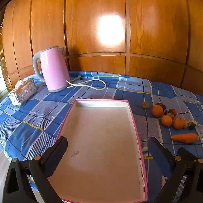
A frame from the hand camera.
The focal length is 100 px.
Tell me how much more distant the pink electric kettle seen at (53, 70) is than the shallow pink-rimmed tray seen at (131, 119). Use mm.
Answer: 167 millimeters
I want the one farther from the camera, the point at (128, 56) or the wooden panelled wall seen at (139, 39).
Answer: the point at (128, 56)
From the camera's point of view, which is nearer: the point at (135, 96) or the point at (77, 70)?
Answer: the point at (135, 96)
